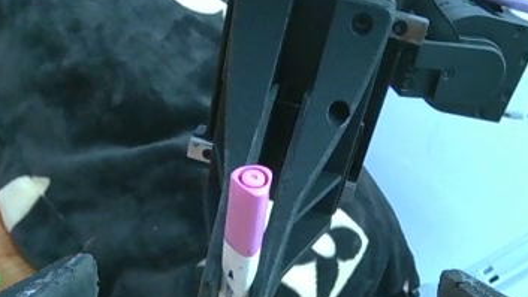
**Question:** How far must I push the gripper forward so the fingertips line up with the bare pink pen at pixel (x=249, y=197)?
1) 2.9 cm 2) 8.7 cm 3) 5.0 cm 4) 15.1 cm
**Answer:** 1

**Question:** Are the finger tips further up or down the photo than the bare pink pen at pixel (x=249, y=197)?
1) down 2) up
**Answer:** 1

